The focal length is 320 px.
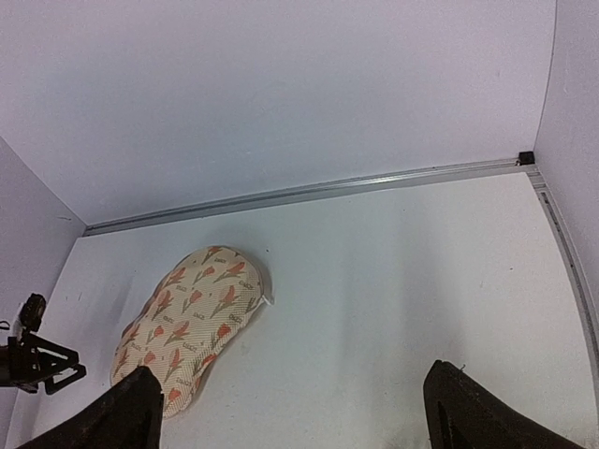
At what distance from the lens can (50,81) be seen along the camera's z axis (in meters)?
0.464

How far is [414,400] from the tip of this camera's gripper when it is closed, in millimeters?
310

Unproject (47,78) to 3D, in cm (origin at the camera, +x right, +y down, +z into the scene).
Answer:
(-48.3, -29.0, 45.8)

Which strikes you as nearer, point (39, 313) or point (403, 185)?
point (39, 313)

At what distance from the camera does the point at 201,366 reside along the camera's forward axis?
1.309 feet

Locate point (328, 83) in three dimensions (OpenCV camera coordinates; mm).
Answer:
(53, -215, 454)

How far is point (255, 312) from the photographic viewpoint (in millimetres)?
471

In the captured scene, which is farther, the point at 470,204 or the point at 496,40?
the point at 470,204

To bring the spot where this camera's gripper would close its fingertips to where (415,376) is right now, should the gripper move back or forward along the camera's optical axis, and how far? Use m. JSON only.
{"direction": "forward", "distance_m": 0.246}

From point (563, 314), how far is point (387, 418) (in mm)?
266

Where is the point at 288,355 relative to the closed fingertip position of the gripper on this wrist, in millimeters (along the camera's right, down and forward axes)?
(-6, 126, 318)

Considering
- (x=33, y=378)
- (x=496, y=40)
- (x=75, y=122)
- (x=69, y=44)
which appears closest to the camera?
(x=33, y=378)

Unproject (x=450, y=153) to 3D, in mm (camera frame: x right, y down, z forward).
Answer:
(284, -129, 523)

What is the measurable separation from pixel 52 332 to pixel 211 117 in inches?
24.80

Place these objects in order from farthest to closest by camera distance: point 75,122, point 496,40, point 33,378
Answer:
point 75,122
point 496,40
point 33,378

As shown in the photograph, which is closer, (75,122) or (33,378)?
(33,378)

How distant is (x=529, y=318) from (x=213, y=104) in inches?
22.44

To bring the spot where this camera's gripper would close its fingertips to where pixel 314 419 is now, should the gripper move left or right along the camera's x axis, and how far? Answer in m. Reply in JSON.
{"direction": "right", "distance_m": 0.025}

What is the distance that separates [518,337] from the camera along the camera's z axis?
316 millimetres

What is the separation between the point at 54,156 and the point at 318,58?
2.160ft

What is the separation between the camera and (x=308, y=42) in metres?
0.404

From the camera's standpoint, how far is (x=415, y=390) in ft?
1.081

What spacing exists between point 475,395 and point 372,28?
44.4 centimetres

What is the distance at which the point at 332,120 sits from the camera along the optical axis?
1.655 ft

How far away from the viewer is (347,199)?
1.806ft

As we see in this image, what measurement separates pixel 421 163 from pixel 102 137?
0.637 m

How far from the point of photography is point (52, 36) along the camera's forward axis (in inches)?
15.30
